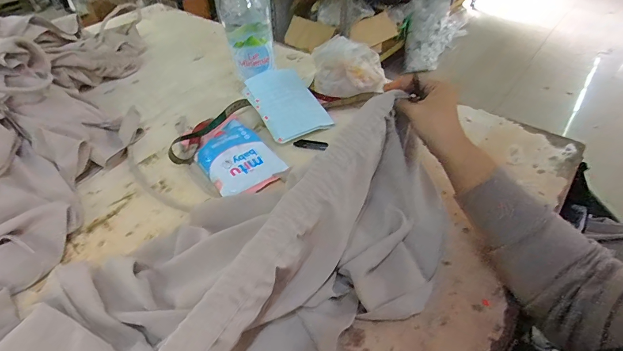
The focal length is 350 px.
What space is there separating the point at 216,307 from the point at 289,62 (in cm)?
63.8

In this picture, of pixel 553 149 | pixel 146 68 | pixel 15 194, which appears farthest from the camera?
pixel 146 68

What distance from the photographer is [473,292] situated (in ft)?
1.271

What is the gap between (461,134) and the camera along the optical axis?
0.410 metres

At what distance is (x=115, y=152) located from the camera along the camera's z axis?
554 mm

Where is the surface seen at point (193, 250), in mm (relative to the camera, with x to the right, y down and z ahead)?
(-134, 85, 397)

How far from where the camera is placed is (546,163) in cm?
52.4

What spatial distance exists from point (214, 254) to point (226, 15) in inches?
16.63

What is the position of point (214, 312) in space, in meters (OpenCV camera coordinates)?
(-0.077, 0.108, 0.274)

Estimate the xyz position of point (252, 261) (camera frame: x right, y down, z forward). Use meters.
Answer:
(-0.050, 0.074, 0.300)

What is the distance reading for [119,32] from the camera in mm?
841

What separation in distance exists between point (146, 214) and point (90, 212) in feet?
0.300

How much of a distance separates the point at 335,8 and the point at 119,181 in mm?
1406

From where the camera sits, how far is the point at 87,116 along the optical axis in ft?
1.935

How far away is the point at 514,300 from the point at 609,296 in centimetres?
8.4

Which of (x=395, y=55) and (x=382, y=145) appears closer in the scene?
(x=382, y=145)

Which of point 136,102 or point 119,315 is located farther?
point 136,102

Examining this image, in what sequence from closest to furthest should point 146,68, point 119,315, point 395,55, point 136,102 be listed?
point 119,315 → point 136,102 → point 146,68 → point 395,55

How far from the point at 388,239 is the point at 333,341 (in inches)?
4.76

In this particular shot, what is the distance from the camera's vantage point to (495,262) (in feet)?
1.304

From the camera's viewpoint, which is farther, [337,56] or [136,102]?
[136,102]

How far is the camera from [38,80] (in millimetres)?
568

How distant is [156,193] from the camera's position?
51.6 centimetres
